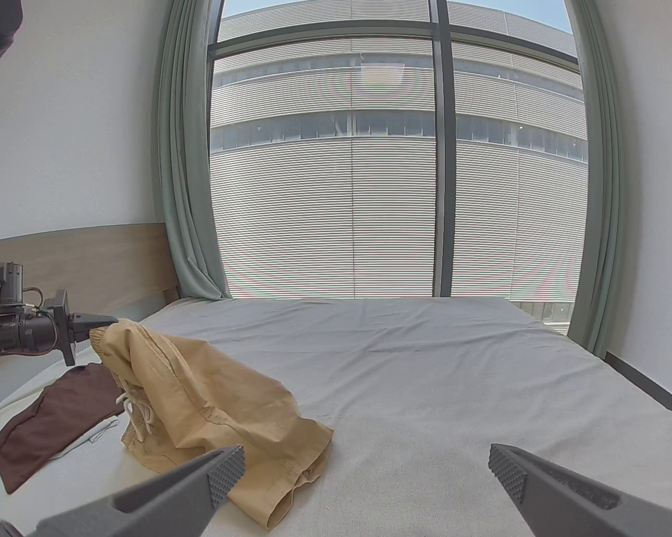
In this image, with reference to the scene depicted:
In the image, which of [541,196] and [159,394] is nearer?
[159,394]

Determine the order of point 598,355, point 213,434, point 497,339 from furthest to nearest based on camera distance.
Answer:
point 598,355
point 497,339
point 213,434

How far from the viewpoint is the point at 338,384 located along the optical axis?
0.598m

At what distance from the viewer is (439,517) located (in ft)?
0.767

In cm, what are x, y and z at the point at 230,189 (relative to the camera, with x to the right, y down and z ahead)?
(-63.1, -47.9, 155.5)

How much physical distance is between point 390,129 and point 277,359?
138.4 centimetres

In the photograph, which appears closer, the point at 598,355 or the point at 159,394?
the point at 159,394

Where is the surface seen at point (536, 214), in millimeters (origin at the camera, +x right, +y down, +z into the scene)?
(1163, -364, 1312)

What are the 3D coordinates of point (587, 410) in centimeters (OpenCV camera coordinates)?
(55.0, 29.0, 36.9)

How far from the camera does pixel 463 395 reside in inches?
20.11

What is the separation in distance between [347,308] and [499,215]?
1.011 metres

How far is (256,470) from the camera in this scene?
0.323 meters

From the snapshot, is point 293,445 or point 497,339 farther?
point 497,339

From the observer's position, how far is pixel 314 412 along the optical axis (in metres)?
0.492

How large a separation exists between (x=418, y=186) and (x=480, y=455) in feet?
4.707

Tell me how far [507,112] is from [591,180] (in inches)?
24.93

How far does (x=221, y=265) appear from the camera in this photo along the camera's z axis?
152.8 centimetres

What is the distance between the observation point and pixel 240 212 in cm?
156.8

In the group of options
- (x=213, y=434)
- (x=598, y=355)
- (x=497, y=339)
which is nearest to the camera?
(x=213, y=434)

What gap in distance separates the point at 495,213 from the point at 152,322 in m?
1.866

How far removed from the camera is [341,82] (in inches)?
57.12

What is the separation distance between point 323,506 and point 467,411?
13.53 inches

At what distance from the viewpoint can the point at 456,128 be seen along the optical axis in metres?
1.328
